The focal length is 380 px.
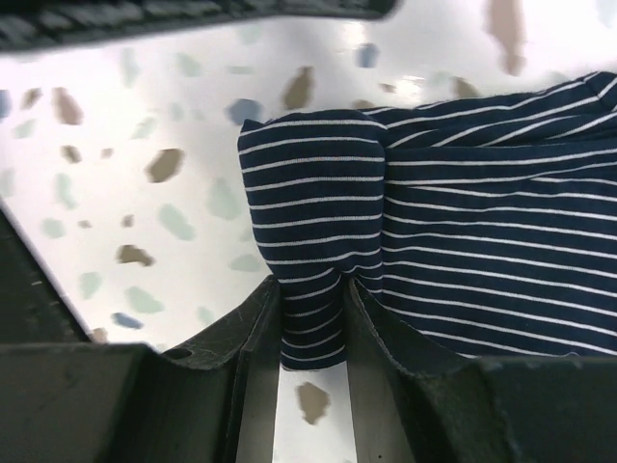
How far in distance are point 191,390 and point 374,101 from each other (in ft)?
0.442

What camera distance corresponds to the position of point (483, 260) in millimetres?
138

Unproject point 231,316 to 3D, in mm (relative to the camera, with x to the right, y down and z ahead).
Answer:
(-22, 21, 99)

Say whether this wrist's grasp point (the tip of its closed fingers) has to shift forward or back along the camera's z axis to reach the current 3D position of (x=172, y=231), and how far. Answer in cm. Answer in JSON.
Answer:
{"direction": "forward", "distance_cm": 2.9}

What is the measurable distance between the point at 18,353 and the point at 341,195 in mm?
106

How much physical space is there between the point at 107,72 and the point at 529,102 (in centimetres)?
18.3

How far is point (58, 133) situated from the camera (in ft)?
0.615

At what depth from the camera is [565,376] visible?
3.2 cm

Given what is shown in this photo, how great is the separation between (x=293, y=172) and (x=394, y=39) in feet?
0.230

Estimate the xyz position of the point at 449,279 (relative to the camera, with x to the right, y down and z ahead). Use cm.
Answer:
(5.0, 1.6, 14.1)

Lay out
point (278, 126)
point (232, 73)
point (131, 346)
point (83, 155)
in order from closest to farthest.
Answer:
point (131, 346)
point (278, 126)
point (232, 73)
point (83, 155)

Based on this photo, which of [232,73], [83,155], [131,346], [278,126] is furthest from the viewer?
[83,155]

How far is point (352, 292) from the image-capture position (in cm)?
12.3

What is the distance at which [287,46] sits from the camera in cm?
15.8

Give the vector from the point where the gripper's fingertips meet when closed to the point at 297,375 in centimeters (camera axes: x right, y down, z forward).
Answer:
(-0.7, 4.5, 2.3)

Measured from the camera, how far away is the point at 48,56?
18.4 cm

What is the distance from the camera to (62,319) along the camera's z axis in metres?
0.196

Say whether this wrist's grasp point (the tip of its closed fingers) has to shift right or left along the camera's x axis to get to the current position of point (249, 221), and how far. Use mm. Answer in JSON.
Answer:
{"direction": "left", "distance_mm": 28}

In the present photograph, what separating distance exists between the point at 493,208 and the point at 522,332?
46 millimetres

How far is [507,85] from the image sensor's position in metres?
0.141

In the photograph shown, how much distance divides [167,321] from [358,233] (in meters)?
0.110

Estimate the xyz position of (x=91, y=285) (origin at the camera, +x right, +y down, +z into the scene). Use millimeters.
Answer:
(-115, 24, 192)

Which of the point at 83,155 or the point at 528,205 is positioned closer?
the point at 528,205

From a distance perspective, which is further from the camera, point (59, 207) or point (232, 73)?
point (59, 207)

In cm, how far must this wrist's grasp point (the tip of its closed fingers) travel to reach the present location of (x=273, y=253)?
2.3

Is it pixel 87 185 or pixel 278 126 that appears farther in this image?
pixel 87 185

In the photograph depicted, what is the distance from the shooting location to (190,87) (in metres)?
0.169
